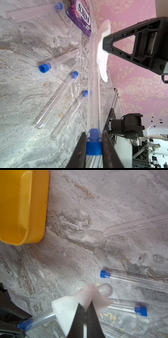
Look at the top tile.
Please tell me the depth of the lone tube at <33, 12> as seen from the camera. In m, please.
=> 0.207 meters
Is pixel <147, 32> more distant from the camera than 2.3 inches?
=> Yes
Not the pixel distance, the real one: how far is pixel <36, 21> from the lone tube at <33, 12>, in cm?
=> 1.7 centimeters
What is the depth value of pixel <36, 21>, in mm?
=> 210 millimeters
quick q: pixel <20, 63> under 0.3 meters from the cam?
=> Yes
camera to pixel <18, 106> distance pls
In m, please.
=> 0.161 meters
